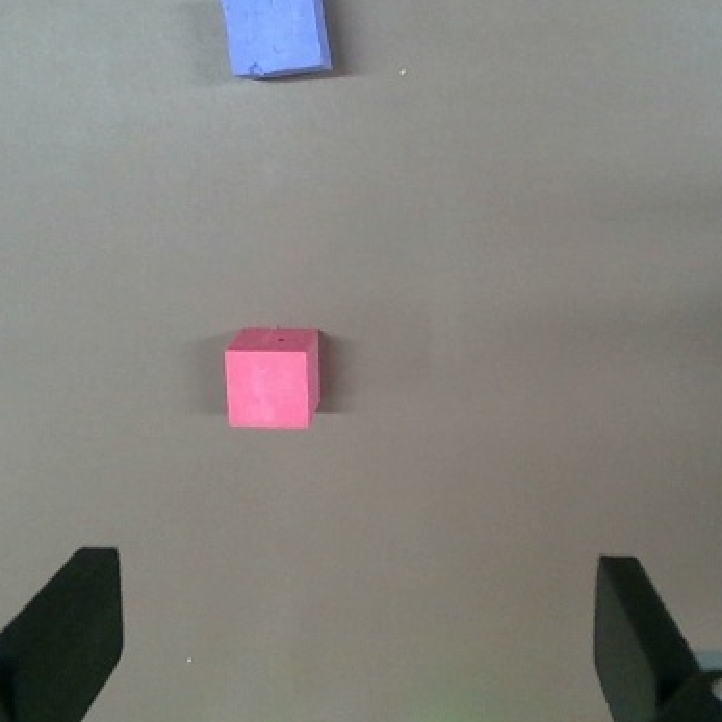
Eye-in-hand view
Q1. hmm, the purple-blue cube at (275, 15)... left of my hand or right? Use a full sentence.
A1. From the hand's current position, the purple-blue cube at (275, 15) is to the left.

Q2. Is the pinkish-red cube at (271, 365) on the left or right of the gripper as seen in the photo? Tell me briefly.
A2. The pinkish-red cube at (271, 365) lies to the gripper's left.

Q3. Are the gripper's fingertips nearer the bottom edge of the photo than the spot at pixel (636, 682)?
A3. No.

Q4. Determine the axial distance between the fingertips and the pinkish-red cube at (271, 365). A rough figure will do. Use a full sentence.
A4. The pinkish-red cube at (271, 365) lies ahead of the gripper tips, along the gripper axis, by 41 cm.

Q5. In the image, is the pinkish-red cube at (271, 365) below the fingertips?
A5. No.

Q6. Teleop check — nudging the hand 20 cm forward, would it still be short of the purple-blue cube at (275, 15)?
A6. yes

